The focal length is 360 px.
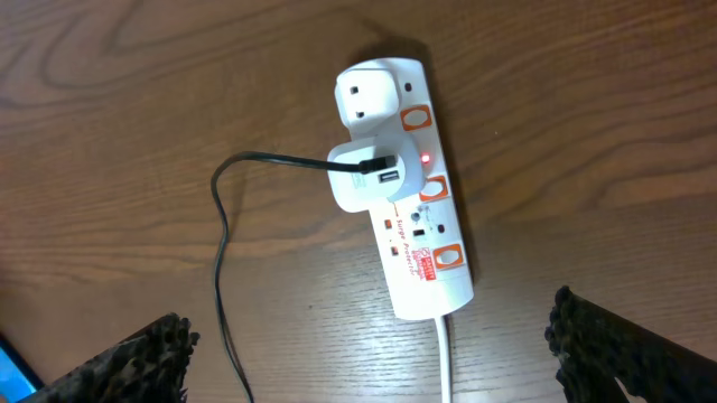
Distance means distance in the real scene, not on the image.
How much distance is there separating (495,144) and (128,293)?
43.2 cm

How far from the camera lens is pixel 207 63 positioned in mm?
344

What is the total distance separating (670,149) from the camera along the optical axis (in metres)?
0.25

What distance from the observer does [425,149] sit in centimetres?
27.2

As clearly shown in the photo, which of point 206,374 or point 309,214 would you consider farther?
point 206,374

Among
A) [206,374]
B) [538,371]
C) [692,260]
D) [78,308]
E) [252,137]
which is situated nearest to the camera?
[692,260]

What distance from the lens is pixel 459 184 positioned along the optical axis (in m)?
0.29

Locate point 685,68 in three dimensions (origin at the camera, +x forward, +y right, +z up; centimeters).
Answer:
(24.0, 22.0, 8.7)

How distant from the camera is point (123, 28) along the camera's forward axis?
36.7 centimetres

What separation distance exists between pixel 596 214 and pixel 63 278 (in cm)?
58.8

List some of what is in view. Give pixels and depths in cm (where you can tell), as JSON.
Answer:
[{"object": "white adapter", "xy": [361, 177]}, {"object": "socket", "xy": [424, 280], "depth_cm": 28.6}]

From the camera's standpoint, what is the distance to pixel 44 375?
502mm

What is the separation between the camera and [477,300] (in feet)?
1.00

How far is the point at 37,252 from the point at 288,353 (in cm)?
36.5

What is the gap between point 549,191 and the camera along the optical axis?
275 millimetres

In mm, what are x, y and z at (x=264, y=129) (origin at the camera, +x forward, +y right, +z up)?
(337, -84, 65)

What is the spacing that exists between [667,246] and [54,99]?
23.91 inches

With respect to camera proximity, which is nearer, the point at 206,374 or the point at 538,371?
the point at 538,371
